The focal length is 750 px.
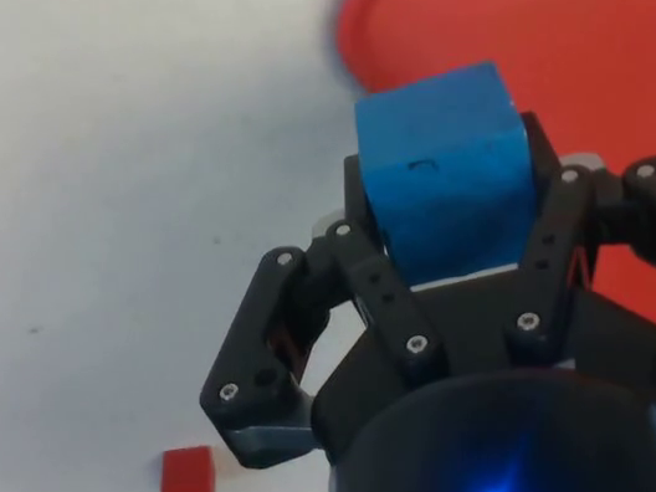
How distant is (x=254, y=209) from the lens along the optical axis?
38.2 centimetres

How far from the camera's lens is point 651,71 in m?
0.36

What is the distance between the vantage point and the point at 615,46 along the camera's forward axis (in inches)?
13.71

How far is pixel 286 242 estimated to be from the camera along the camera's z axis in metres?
0.40

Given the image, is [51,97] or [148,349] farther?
[148,349]

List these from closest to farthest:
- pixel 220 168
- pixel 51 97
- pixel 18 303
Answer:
pixel 51 97 → pixel 220 168 → pixel 18 303

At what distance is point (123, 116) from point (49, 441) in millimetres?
227

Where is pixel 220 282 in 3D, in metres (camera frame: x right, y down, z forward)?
(-0.058, 0.020, 0.406)

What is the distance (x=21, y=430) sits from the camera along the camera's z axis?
456 millimetres

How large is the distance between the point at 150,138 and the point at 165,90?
0.03 m

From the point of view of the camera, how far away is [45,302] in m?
0.40

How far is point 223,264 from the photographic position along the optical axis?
39.9 cm

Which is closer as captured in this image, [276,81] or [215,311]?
[276,81]

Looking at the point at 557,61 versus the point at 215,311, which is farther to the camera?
the point at 215,311

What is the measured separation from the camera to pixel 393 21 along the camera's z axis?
1.087ft

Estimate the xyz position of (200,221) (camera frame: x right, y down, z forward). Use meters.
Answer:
(-0.064, -0.012, 0.383)

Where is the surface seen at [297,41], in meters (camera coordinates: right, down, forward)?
(-0.013, -0.089, 0.334)

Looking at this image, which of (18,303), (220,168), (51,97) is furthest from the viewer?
(18,303)

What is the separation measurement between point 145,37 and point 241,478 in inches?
11.86

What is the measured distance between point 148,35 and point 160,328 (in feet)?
0.54

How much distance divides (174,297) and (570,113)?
0.735ft

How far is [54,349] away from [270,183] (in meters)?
0.16

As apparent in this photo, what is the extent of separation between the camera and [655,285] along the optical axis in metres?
0.43
